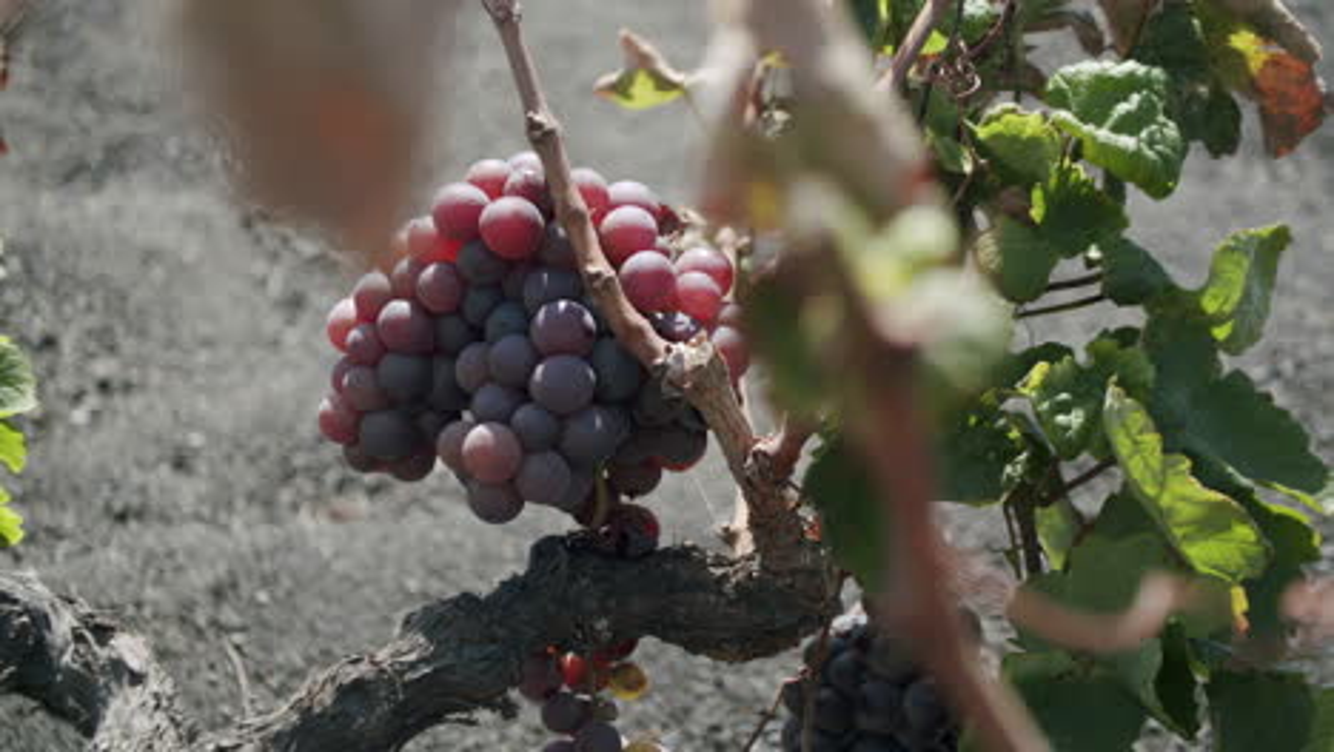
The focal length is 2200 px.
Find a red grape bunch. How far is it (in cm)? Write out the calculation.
Position in the image: (525, 346)
Edges: (326, 397), (731, 306)
Apparent span = sqrt((731 - 326)^2 + (397 - 306)^2) = 415 px
Physical span: about 11.8 cm
Depth = focal length * physical span / apparent span = 2200 * 11.8 / 415 = 62.6 cm
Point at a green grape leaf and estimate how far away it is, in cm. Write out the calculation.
Position in the image: (1181, 497)
Edges: (1104, 405), (1249, 576)
Apparent span = sqrt((1249 - 1104)^2 + (576 - 405)^2) = 224 px
Physical span: about 6.2 cm
Depth = focal length * physical span / apparent span = 2200 * 6.2 / 224 = 60.9 cm
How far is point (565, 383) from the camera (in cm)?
60.6
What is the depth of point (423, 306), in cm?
63.4
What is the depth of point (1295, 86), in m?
0.720
